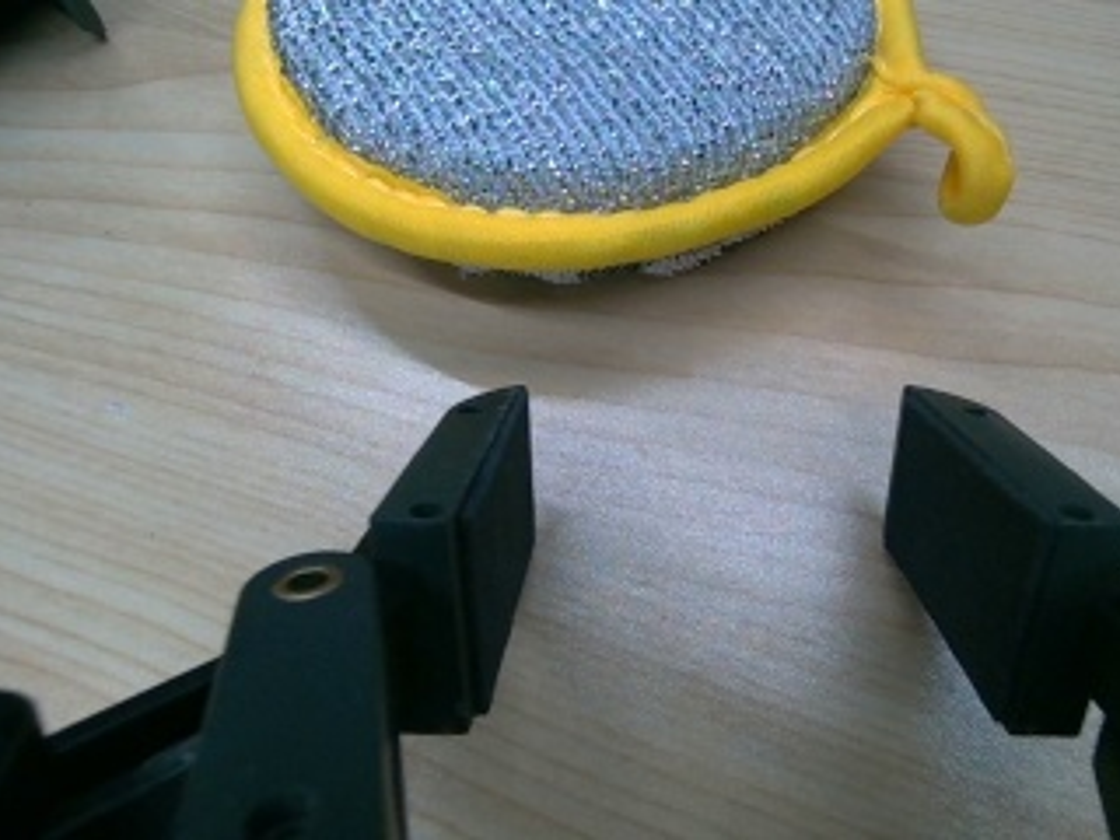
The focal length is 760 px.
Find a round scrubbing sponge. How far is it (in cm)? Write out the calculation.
Location: (544, 134)
Endpoints: (257, 136), (999, 136)
Apparent span = 999 − 257 = 742 px
Physical span ≈ 11.2 cm
Distance from the camera = focal length × physical span / apparent span = 760 × 11.2 / 742 = 11.5 cm
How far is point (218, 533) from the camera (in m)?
0.111
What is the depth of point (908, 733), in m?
0.097
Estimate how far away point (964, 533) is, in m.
0.078
